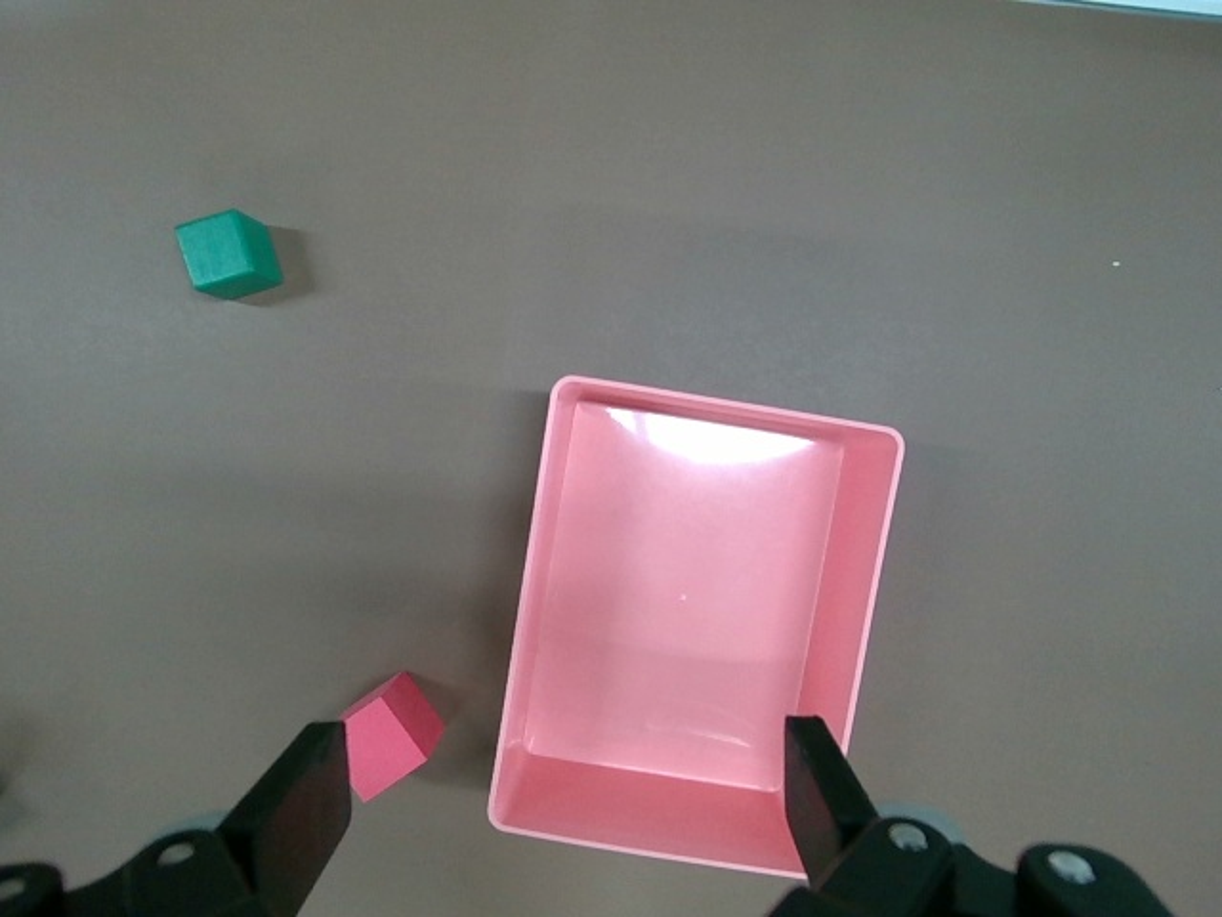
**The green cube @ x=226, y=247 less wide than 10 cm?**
Yes

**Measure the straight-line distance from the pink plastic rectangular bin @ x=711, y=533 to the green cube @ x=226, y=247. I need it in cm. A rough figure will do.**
43

